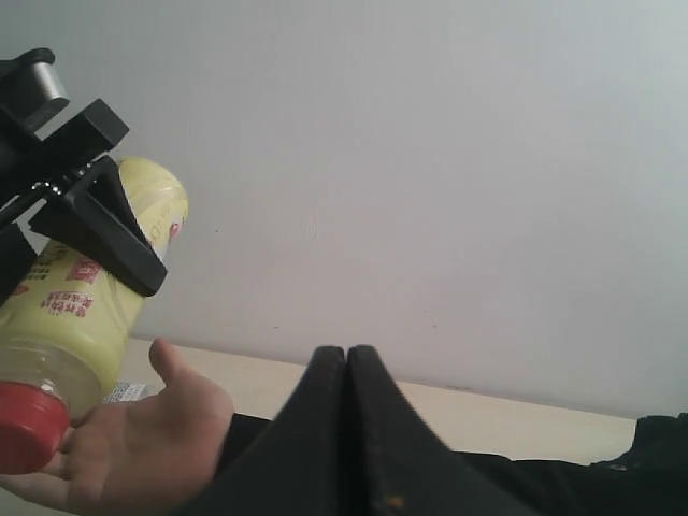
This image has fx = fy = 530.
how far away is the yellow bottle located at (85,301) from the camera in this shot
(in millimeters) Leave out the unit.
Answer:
242
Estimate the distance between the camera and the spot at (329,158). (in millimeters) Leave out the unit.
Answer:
674
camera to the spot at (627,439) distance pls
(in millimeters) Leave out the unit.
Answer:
671
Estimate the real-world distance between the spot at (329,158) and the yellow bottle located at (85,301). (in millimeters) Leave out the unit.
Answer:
462
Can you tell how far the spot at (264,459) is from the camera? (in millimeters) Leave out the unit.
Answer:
72
